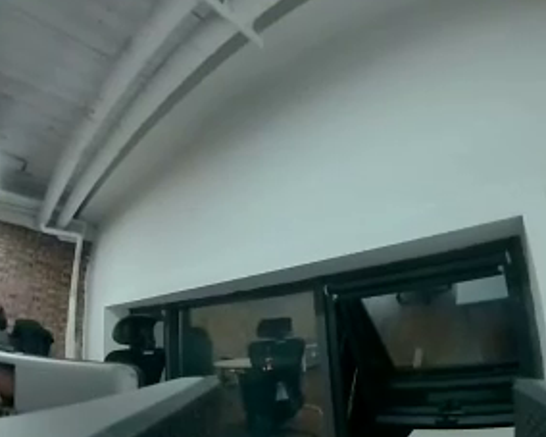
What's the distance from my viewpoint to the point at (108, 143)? about 208.1 cm
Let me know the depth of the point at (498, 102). about 73.2 cm
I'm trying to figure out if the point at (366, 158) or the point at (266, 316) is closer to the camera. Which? the point at (366, 158)
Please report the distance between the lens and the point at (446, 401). about 113.4 cm
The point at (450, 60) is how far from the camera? about 90.0 cm
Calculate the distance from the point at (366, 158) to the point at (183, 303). about 189.9 cm
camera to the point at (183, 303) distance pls about 233.3 cm
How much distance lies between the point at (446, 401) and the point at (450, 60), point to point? about 162.6 cm
